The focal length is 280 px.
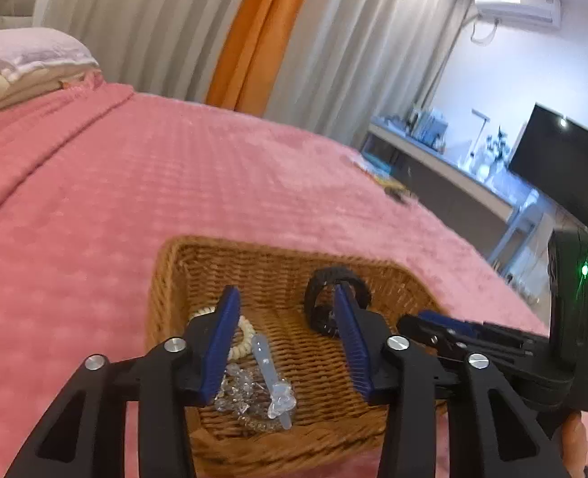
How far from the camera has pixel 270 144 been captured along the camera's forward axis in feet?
2.790

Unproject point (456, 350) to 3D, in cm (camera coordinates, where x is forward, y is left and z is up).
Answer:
(13.6, -9.7, -6.8)

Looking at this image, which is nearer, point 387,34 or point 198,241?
point 198,241

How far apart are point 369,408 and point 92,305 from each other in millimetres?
254

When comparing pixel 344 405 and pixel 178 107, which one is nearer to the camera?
pixel 344 405

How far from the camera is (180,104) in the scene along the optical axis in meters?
0.977

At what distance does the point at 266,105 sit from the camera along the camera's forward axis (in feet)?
5.811

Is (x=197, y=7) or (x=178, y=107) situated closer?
(x=178, y=107)

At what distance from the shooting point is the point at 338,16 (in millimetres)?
1527

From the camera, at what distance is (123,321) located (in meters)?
0.195

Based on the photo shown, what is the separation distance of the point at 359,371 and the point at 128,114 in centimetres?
85.3

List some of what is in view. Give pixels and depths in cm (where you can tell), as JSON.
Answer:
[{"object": "wicker basket", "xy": [279, 443], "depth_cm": 11.6}, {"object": "black watch", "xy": [313, 299], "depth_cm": 24.8}, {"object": "clear bead bracelet", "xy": [239, 391]}, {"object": "pale blue hair clip", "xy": [273, 380], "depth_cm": 17.7}]

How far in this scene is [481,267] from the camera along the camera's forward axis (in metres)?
0.651

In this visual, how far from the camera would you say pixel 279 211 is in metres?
0.470

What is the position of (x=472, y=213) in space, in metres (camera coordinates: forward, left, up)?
(1.483, -1.119, 0.144)

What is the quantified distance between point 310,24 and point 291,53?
26.4cm

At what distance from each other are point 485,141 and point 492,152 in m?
0.138

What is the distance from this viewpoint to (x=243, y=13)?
1319 millimetres
